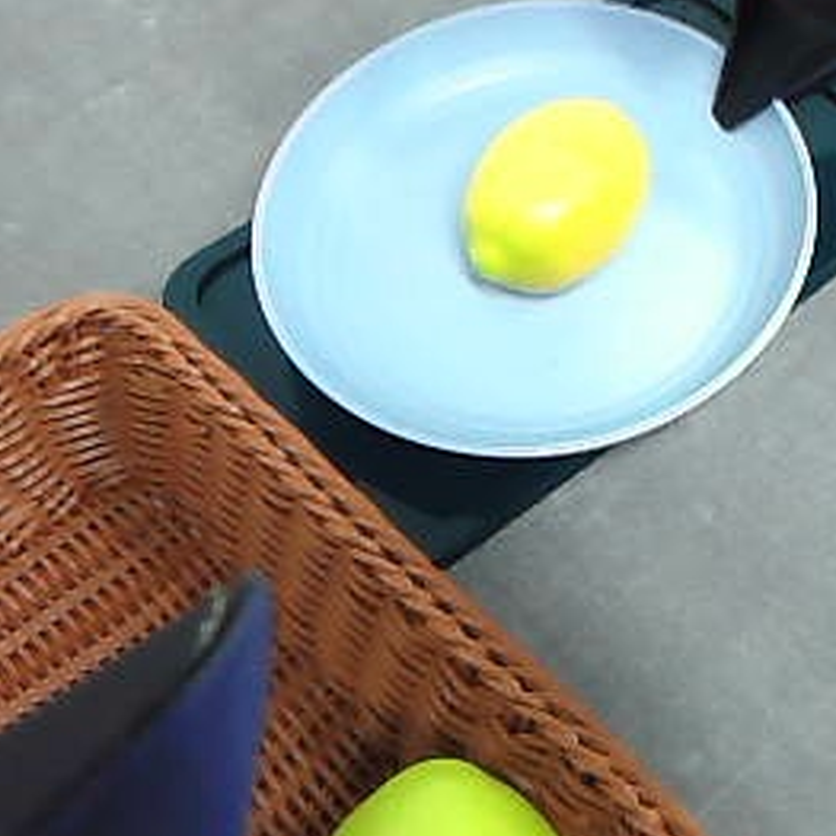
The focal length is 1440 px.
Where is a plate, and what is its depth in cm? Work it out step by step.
Pixel: (464, 365)
Opposite edges: (253, 229), (812, 229)
Size in the image = 812 − 253 = 559 px
Actual size ≈ 20.1 cm
Depth = focal length × actual size / size in the image = 1440 × 20.1 / 559 = 51.8 cm
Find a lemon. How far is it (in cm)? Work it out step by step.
Pixel: (563, 183)
Opposite edges: (556, 100), (556, 291)
Size in the image = 291 − 100 = 191 px
Actual size ≈ 6.9 cm
Depth = focal length × actual size / size in the image = 1440 × 6.9 / 191 = 52.0 cm
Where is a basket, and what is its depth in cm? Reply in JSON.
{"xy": [52, 499], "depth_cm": 48.0}
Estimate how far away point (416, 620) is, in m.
0.40
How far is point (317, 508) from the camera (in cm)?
41.7
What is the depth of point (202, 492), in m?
0.47
